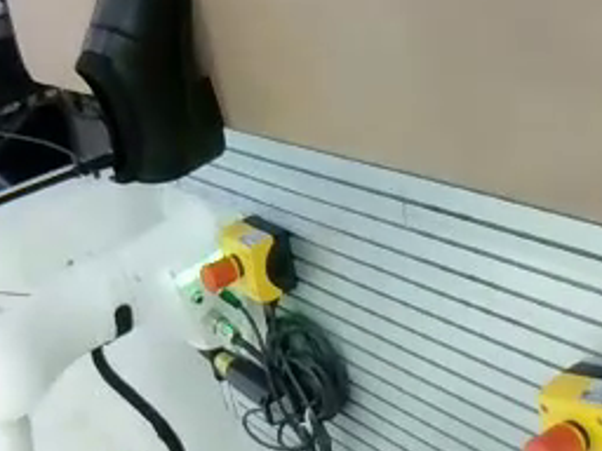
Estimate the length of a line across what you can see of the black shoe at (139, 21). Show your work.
Real span ≈ 8.8 cm
Endpoints: (87, 33), (191, 10)
Span in the image = √((191 − 87)² + (33 − 10)²) = 107 px
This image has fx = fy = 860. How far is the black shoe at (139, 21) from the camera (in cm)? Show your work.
Depth = focal length × real span / span in the image = 860 × 8.8 / 107 = 70.7 cm
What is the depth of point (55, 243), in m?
1.34
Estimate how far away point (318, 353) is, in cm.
103.1
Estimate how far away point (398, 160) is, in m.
0.56
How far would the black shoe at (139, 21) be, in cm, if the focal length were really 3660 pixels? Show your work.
Depth = focal length × real span / span in the image = 3660 × 8.8 / 107 = 301.0 cm
